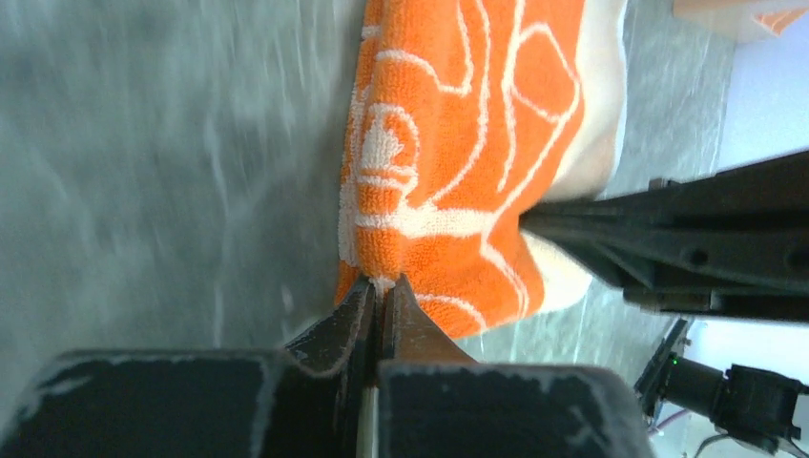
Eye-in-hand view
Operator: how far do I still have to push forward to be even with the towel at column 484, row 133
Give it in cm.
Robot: 6.0
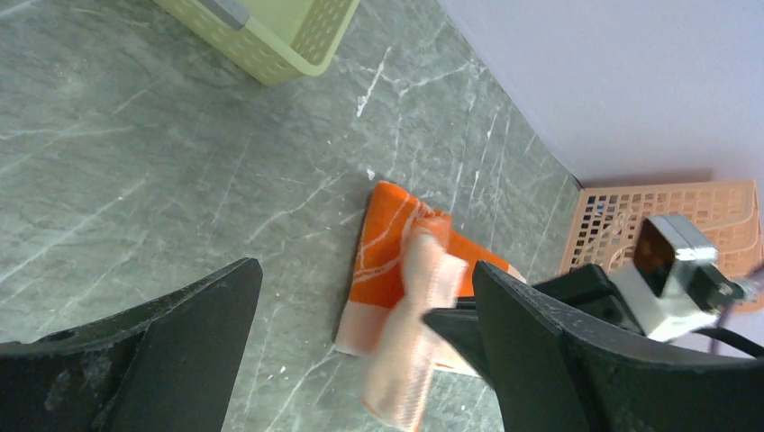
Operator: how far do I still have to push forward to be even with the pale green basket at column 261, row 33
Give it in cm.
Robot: 18.5
